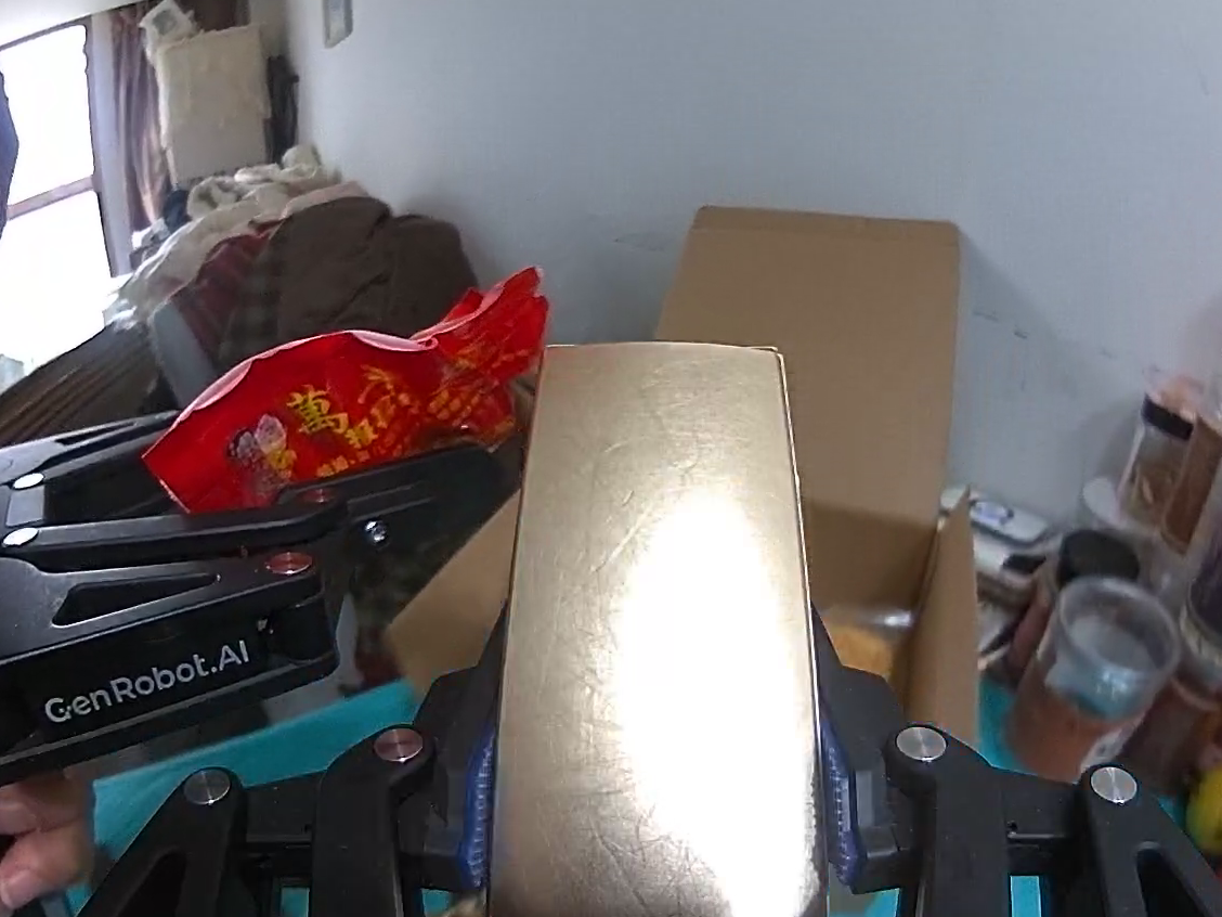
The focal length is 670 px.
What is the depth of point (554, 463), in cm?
11.8
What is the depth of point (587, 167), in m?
0.842
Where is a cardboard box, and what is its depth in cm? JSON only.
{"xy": [857, 301], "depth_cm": 48.1}
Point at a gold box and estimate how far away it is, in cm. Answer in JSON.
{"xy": [659, 702], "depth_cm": 9.4}
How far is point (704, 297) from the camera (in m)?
0.518
